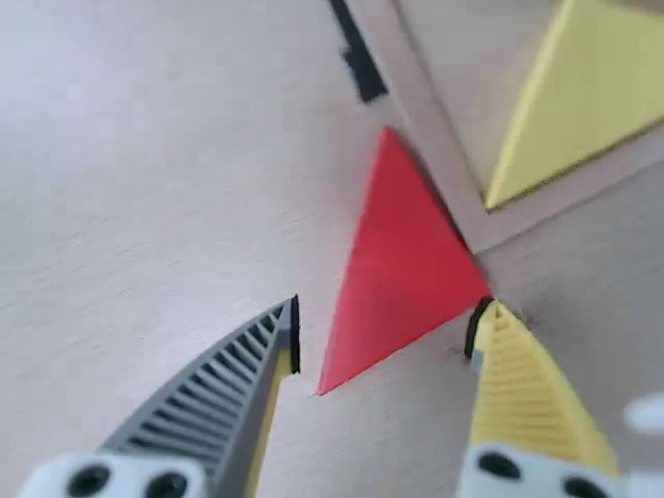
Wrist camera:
Prompt: Looking at this photo, what's the depth of the red triangle near (398, 260) in inches?
Response: 6.2 inches.

Prompt: What's the length of the vector from the tray near (420, 113) to the red triangle near (398, 260) in inches?
Response: 1.9 inches.

Prompt: How much distance separates the camera from the tray near (420, 113) in inches?
Response: 5.9 inches.

Prompt: how far away is the surface at (46, 173) from the surface at (30, 131)
[inches]
Response: 0.6 inches.

Prompt: Depth of the surface at (30, 131) from the viewer in inches?
Response: 6.3 inches.

